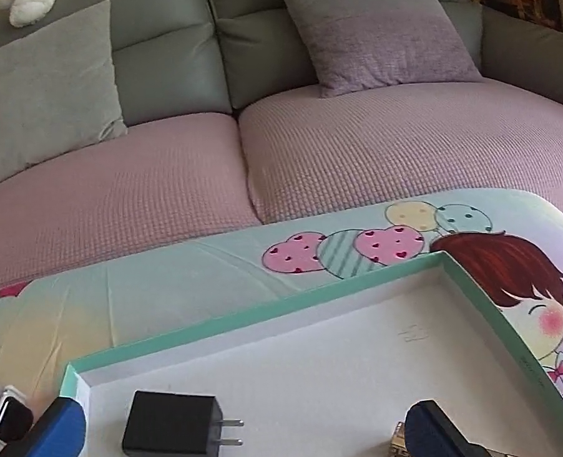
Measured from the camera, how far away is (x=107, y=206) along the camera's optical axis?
505 mm

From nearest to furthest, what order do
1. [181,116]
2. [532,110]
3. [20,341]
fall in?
[20,341] → [532,110] → [181,116]

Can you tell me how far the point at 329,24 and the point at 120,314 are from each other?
2.378ft

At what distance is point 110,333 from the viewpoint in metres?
0.290

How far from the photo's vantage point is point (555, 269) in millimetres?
274

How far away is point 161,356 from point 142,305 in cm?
7.8

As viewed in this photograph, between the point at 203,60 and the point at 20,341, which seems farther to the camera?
the point at 203,60

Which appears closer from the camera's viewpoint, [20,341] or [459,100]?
[20,341]

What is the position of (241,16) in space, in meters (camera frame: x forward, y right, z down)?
(0.886, -0.088, -0.555)

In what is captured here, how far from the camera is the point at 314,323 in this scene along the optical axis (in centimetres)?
27.0

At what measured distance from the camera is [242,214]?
485mm

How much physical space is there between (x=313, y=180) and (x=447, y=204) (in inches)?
6.98

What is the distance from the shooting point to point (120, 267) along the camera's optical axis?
1.214 ft

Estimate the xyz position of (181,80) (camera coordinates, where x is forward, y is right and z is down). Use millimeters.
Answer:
(864, -230, -366)

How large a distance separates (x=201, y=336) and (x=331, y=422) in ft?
0.346

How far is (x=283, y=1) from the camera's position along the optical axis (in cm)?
87.2

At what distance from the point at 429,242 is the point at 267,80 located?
2.241ft

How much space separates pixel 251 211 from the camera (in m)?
0.504

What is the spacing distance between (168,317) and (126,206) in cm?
25.3

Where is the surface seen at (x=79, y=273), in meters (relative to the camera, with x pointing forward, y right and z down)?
(0.378, -0.220, 0.044)

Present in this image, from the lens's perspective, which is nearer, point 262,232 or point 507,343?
point 507,343

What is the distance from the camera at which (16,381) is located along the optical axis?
0.255 metres

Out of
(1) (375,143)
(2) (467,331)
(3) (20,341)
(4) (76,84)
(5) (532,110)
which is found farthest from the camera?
(4) (76,84)
